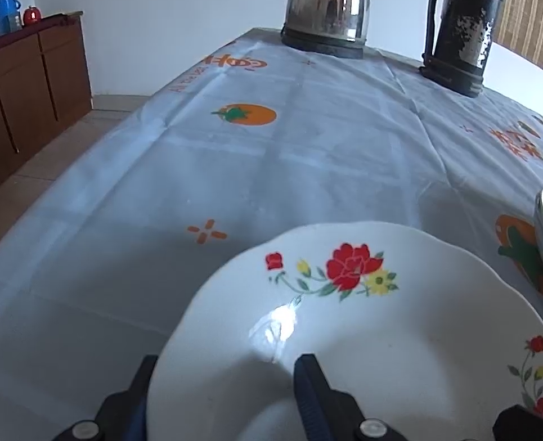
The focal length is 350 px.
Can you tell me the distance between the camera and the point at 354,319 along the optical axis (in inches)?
5.64

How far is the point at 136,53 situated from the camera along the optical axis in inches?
76.14

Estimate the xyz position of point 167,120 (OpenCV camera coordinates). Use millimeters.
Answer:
(-88, -90, 284)

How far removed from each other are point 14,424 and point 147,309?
79mm

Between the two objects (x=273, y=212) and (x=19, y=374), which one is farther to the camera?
(x=273, y=212)

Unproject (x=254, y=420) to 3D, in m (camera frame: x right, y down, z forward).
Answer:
(-0.004, 0.069, 0.105)

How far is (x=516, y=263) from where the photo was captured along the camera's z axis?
0.203 metres

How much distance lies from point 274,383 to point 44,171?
1961 mm

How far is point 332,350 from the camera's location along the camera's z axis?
0.440ft

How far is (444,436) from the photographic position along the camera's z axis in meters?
0.108

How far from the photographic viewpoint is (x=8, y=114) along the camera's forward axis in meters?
1.426

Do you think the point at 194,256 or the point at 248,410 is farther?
the point at 194,256

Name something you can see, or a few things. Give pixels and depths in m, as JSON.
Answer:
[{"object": "clothed bench", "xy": [295, 152], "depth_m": 0.261}]

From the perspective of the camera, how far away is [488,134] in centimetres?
40.2

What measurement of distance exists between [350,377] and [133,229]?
0.134m

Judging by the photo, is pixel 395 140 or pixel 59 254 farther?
pixel 395 140

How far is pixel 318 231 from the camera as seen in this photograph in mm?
149

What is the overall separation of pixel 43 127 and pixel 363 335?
2.248 m
